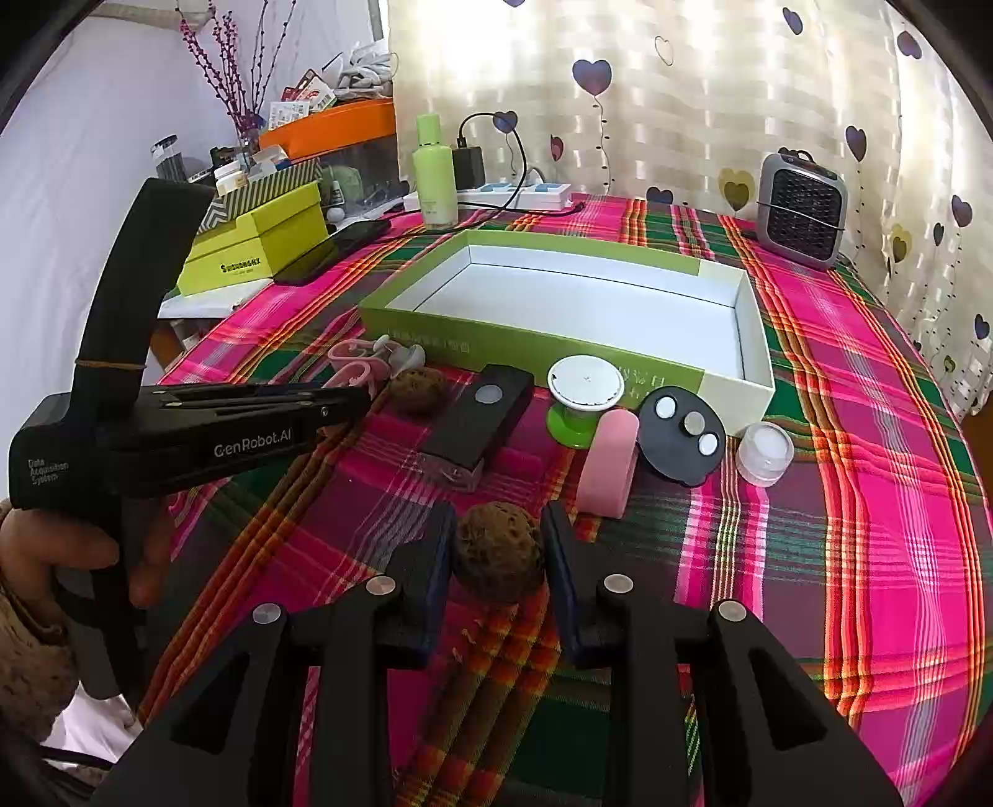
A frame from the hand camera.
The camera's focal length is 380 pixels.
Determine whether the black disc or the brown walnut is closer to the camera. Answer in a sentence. Of the two, the black disc and the brown walnut, the one nearest the camera is the brown walnut.
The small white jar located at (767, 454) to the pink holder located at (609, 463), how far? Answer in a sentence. The pink holder lies at a distance from the small white jar of about 78 millimeters.
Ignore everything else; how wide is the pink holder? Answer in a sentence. The physical width of the pink holder comes out to 19 millimeters.
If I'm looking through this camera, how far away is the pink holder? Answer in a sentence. The pink holder sits 143 millimeters from the camera.
